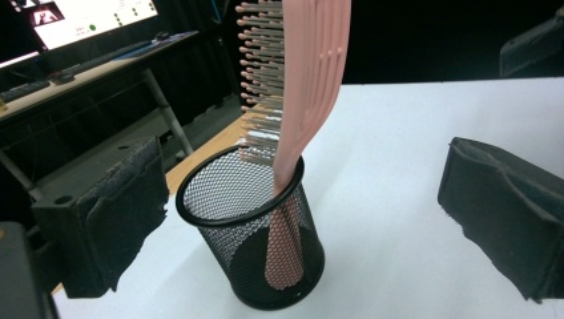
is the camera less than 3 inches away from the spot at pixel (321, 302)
No
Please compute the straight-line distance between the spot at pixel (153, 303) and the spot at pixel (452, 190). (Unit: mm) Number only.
258
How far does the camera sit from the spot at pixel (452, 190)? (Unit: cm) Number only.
8.1
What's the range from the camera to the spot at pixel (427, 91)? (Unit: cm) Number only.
43.7
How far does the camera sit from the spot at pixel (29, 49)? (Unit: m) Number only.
1.203
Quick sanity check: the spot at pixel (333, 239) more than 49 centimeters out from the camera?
No
